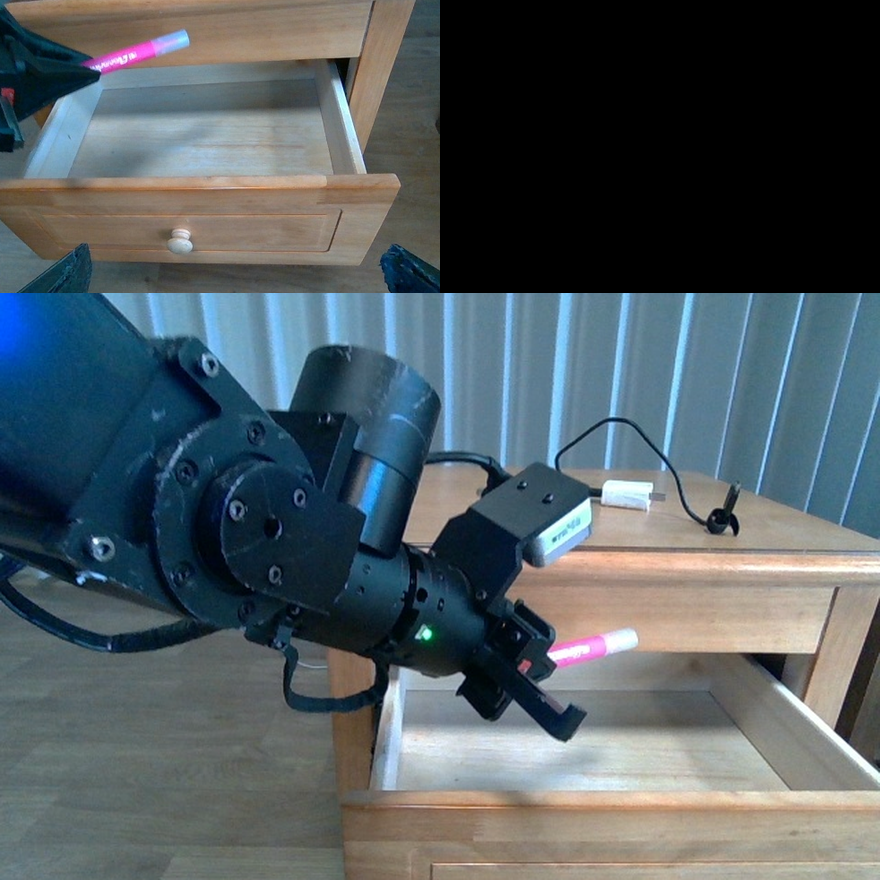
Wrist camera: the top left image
In the gripper's forward direction, the gap from the tips to the open drawer near [184, 204] measures 183 millimetres.
Relative to the jaws and in their own frame, the marker near [139, 51] is 60 millimetres left, 10 millimetres up and 224 millimetres forward.
The TCP must translate sideways to align with the open drawer near [184, 204], by 25 millimetres left.
